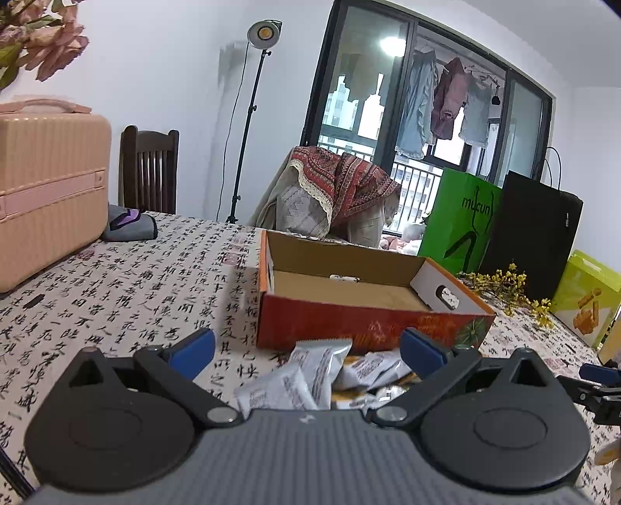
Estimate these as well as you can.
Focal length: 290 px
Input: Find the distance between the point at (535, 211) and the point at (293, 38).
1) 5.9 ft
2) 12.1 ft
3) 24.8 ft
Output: 1)
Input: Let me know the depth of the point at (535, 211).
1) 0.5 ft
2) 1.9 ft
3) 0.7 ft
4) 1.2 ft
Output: 2)
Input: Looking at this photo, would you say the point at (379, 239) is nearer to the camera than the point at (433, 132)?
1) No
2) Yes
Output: 2)
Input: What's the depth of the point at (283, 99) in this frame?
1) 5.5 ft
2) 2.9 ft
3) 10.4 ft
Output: 1)
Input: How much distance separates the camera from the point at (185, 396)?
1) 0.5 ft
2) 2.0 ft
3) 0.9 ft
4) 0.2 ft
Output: 4)
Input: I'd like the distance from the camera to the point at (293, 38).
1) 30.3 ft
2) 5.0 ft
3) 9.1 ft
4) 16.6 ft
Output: 2)
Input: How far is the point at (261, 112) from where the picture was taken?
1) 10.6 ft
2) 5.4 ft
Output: 2)
